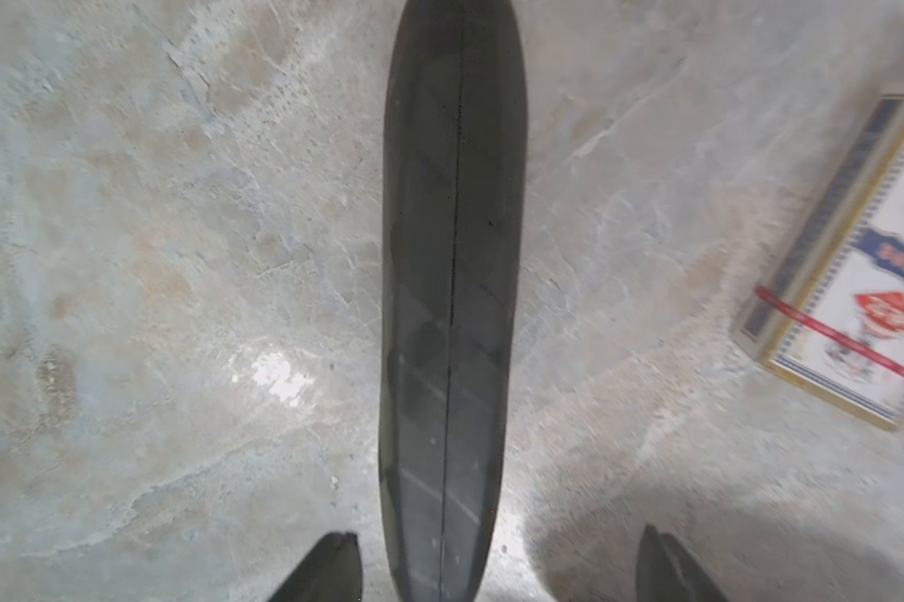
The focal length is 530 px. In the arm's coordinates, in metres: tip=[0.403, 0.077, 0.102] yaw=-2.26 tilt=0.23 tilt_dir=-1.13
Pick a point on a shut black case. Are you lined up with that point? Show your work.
Shut black case: at (454, 287)
Where the gripper would land: (483, 418)
Gap right in the image ≈ -0.007 m
Gap up in the image ≈ 0.032 m
Image right, in the arm's axes = (cos(yaw), sin(yaw)) = (cos(-2.26), sin(-2.26)) = (-0.636, -0.772)
Image up, in the arm's axes = (-sin(yaw), cos(yaw)) = (0.772, -0.636)
Move = gap right · image right + gap up · image up = -0.007 · (-0.636, -0.772) + 0.032 · (0.772, -0.636) = (0.029, -0.015) m
New position = tip + move = (0.403, 0.077) + (0.029, -0.015) = (0.432, 0.062) m
Distance to move = √(0.029² + (-0.015)²) = 0.033 m
Lined up (within 0.02 m)? 0.033 ≥ 0.02, so no
